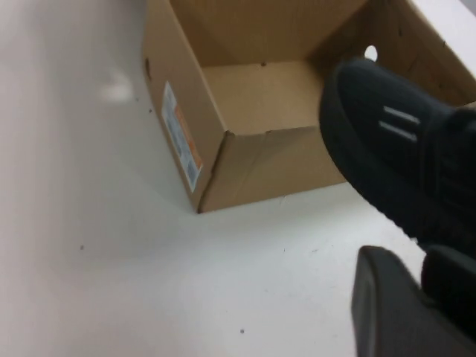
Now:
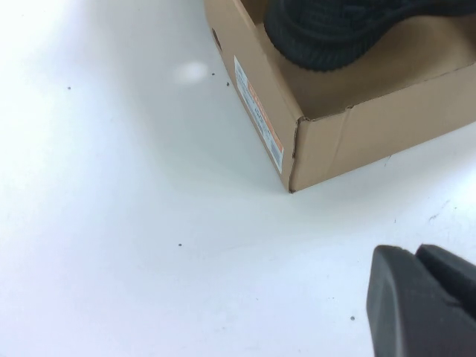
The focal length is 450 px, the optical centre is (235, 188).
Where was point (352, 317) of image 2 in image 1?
[241, 329]
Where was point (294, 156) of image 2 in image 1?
[212, 171]
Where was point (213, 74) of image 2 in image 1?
[137, 99]
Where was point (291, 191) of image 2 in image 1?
[199, 211]
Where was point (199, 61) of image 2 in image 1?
[126, 85]
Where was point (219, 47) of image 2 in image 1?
[148, 77]
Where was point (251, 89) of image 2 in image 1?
[177, 113]
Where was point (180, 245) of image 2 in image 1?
[82, 244]
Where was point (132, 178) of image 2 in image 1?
[40, 174]
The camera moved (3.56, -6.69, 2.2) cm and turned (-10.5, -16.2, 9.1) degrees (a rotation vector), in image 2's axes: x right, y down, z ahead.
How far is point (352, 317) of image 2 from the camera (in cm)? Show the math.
In image 1: (241, 329)
Lens distortion: small
With the camera's turn undone = (241, 329) rotated by (10.5, 16.2, -9.1) degrees = (386, 234)
Parallax in y = 234 - 317 = -83 px
Pixels from centre = 234 - 188 = 46 px
Depth = (focal length · move down - pixels from centre · move ahead) / parallax = (450 · (-6.69) - 46 · 2.2) / (-83) = (-3010.5 - 101.2) / (-83) = -3111.7 / (-83) = 37.5 cm
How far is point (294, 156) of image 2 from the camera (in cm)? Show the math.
In image 1: (212, 171)
Lens distortion: small
With the camera's turn undone = (212, 171) rotated by (10.5, 16.2, -9.1) degrees = (333, 79)
Parallax in y = 79 - 156 = -77 px
Pixels from centre = 79 - 188 = -109 px
Depth = (focal length · move down - pixels from centre · move ahead) / parallax = (450 · (-6.69) - (-109) · 2.2) / (-77) = (-3010.5 - (-239.8)) / (-77) = -2770.7 / (-77) = 36.0 cm
